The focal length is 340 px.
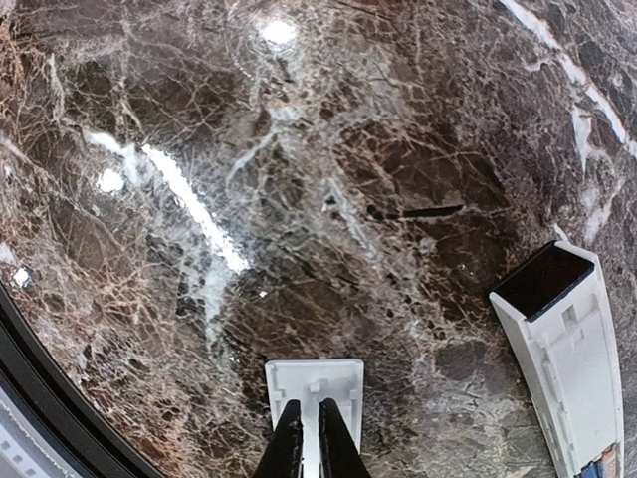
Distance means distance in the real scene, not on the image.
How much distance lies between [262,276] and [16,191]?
0.317 ft

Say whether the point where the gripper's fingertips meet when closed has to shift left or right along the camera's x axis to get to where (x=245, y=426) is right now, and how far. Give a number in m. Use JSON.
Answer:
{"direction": "left", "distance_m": 0.023}

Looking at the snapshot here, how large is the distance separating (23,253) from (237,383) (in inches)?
3.64

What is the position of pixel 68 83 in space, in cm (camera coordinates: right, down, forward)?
(-7.7, -5.0, 8.3)

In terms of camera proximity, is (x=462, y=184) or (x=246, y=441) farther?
(x=246, y=441)

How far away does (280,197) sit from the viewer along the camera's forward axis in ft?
0.290

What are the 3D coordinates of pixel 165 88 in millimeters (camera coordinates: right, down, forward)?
(-40, -42, 83)

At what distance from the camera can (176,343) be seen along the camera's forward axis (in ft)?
0.326

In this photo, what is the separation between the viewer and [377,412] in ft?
0.335

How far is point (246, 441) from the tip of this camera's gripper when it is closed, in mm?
34

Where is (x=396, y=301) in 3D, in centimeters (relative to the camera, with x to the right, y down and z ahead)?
(2.5, 1.7, 9.3)

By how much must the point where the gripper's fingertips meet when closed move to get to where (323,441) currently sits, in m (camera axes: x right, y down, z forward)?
(0.003, -0.005, -0.023)

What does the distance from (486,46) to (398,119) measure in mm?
36

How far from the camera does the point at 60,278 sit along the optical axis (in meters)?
0.097

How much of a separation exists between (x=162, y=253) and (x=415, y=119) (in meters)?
0.079

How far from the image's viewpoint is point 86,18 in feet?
0.255

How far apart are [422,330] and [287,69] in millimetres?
82

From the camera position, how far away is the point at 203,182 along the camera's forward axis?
0.088 metres

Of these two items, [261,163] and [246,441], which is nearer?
[261,163]

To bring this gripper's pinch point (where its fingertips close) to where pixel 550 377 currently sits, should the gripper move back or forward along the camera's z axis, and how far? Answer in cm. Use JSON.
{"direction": "back", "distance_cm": 2.1}

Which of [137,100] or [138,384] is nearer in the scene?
[137,100]

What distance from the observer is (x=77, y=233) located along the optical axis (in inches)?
3.66

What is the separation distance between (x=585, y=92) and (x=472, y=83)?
0.044m

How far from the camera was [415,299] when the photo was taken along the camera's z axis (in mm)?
93

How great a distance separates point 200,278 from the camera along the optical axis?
9.4 cm
